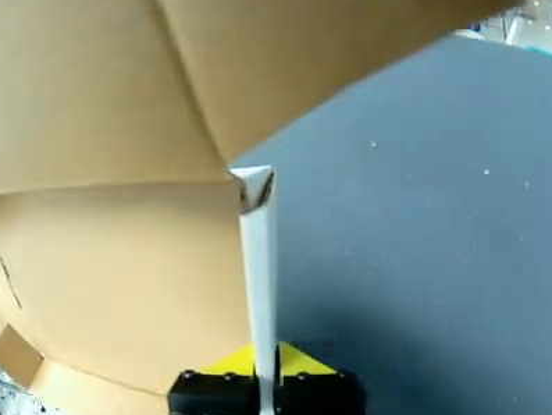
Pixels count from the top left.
**Depth to the wall @ (255, 277), please.**
7cm

**Which object, point (476, 171) or point (123, 261), has more distance to the camera?**
point (476, 171)

**depth of point (239, 412)**
6cm

**I'd like to know which is nearer the camera: point (444, 343) or point (419, 293).**
point (444, 343)

